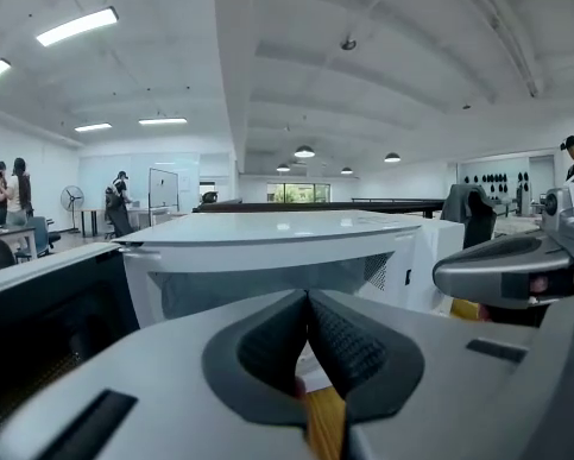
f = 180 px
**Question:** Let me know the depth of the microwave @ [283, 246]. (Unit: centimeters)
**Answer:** 18.1cm.

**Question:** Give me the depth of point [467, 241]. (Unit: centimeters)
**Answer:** 105.2cm.

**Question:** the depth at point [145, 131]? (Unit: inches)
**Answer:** 158.5in.

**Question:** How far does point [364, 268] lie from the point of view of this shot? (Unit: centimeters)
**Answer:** 29.0cm.

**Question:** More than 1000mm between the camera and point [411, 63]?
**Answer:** Yes.

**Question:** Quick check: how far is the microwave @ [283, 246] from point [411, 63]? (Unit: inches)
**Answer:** 179.2in.

